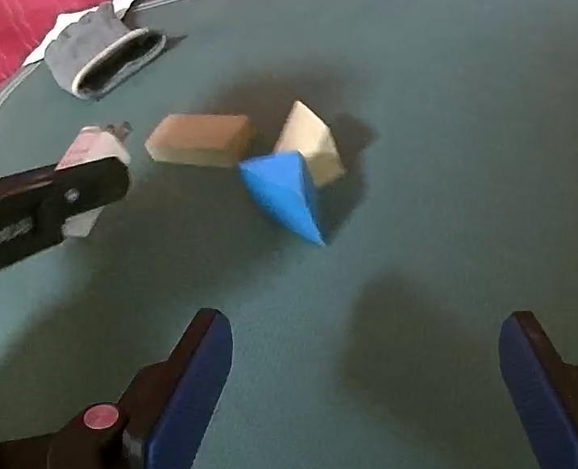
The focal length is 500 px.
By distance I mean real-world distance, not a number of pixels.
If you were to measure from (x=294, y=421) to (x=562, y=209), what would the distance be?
12.7cm

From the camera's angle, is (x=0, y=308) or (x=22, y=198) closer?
(x=22, y=198)

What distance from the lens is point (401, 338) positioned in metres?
0.162

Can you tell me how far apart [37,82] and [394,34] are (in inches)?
14.77

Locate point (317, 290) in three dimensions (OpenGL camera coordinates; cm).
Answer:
(1.0, -2.1, -18.7)

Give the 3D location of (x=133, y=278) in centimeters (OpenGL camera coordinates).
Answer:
(-7.2, -2.1, -22.2)

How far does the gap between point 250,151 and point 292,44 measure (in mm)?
114

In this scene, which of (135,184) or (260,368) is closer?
(260,368)

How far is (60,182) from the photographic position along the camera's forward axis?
0.169 metres

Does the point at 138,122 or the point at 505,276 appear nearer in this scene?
the point at 505,276

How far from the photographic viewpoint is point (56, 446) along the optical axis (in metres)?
0.071

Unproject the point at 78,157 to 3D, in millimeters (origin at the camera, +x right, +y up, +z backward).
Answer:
(-93, 31, -202)

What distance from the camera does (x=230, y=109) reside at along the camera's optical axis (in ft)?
0.958

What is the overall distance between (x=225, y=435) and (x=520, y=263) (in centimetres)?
12.0

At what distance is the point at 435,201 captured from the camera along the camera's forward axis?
196mm

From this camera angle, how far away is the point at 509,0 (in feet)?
0.946

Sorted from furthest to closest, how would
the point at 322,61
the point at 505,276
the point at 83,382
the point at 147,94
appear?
the point at 147,94 > the point at 322,61 > the point at 83,382 > the point at 505,276

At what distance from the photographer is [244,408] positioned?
16.3cm

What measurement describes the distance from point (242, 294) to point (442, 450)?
0.322 feet

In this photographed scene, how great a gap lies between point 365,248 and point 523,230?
6.2 centimetres

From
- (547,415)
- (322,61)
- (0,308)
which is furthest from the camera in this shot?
(322,61)

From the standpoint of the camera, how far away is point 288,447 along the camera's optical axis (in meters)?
0.150

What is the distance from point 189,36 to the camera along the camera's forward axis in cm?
39.6
